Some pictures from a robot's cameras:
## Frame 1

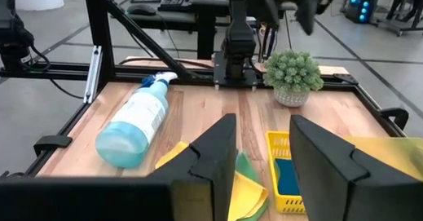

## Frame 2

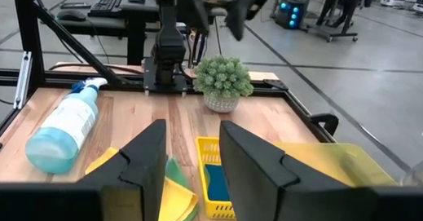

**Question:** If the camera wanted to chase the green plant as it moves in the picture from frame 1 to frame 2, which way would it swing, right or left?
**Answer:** Left

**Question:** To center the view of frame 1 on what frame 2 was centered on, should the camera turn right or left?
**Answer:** Right

